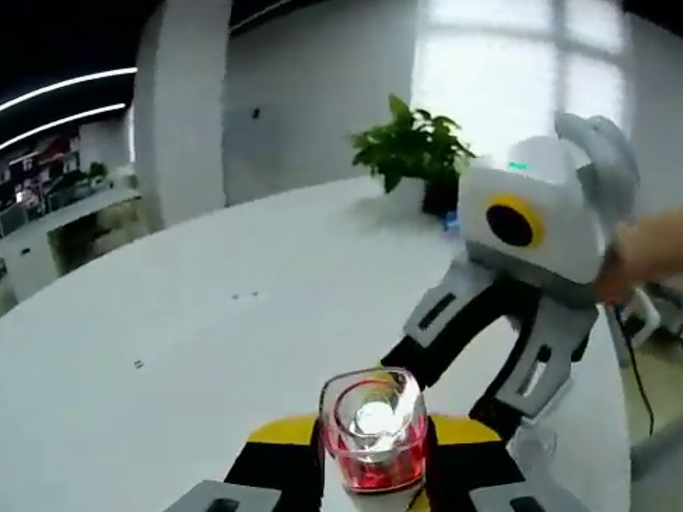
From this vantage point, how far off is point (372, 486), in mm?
93 mm
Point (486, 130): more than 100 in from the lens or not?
no
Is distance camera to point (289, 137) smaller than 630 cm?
yes
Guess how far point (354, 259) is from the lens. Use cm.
61.4 cm
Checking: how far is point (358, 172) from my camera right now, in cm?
253.9 cm
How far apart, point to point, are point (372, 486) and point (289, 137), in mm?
3015 mm
